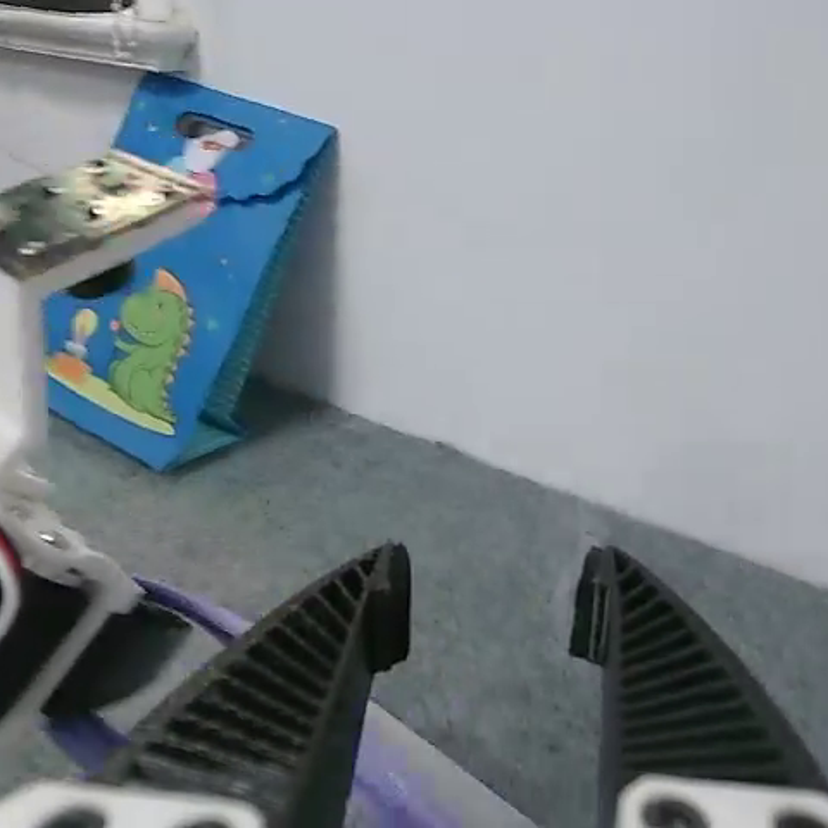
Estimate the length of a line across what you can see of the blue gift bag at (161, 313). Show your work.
Physical size ≈ 25.5 cm
Opposite edges: (119, 446), (230, 96)
Apparent size = √((230 − 119)² + (446 − 96)²) = 367 px
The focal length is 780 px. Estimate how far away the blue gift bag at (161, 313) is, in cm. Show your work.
Depth = focal length × physical size ÷ apparent size = 780 × 25.5 ÷ 367 = 54.2 cm
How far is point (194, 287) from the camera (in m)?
0.533
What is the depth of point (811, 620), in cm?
45.4
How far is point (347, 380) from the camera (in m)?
0.613
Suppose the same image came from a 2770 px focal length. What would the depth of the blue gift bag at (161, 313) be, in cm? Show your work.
Depth = focal length × physical size ÷ apparent size = 2770 × 25.5 ÷ 367 = 192.5 cm
